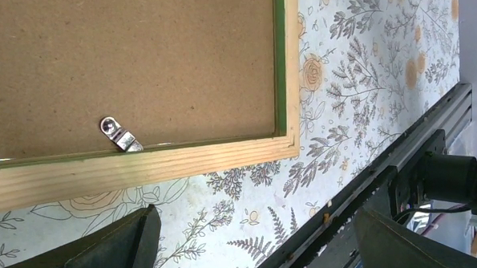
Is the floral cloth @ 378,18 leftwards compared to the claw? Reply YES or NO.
NO
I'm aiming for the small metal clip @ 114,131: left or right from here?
Left
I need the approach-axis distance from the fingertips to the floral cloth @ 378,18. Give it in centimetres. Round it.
Approximately 27 cm
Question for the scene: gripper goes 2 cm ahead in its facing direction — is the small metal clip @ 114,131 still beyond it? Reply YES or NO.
YES
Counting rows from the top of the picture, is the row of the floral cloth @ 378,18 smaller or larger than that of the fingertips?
Smaller
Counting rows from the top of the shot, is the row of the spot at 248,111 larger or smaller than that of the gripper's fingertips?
Smaller
